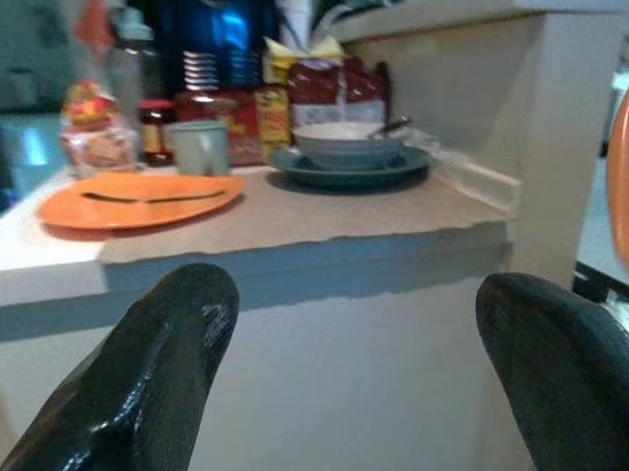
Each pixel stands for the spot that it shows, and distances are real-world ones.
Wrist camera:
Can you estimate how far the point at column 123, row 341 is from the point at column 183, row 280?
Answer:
2 cm.
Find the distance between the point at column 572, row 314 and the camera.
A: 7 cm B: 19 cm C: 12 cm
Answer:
A
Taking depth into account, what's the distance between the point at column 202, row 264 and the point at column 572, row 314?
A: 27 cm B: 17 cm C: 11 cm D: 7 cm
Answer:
D
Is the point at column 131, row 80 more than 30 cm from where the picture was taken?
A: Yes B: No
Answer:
A
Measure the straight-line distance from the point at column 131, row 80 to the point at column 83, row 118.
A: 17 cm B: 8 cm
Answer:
A
